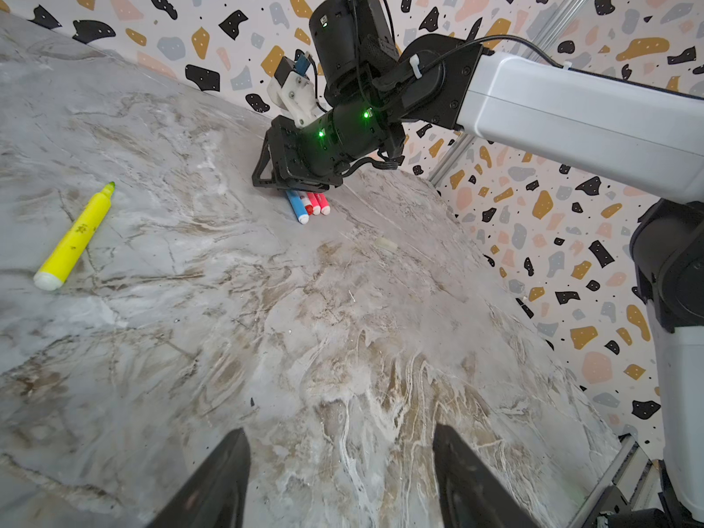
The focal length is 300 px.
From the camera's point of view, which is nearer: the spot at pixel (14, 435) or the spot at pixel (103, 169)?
The spot at pixel (14, 435)
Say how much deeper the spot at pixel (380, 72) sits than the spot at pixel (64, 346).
About 9.8 centimeters
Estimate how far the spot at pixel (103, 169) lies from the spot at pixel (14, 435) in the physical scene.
About 23.8 centimeters
